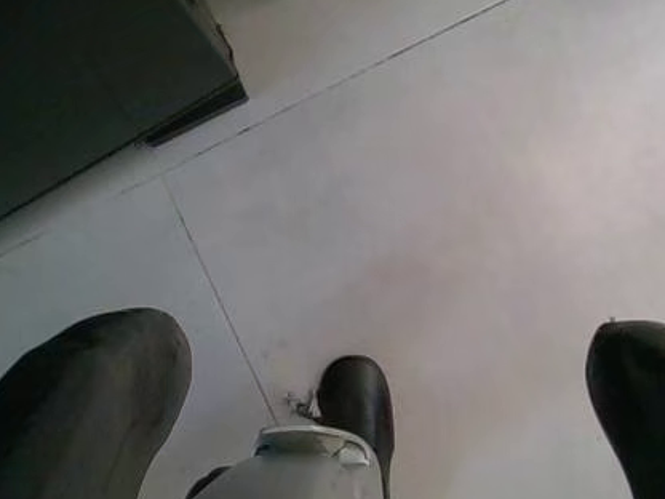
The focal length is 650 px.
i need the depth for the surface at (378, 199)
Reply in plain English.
The distance between the camera and the surface at (378, 199) comes out to 63.9 cm.
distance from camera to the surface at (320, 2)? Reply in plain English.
The range from the camera to the surface at (320, 2) is 66.1 cm.
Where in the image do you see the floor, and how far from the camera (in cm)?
(526, 167), 62.6 cm
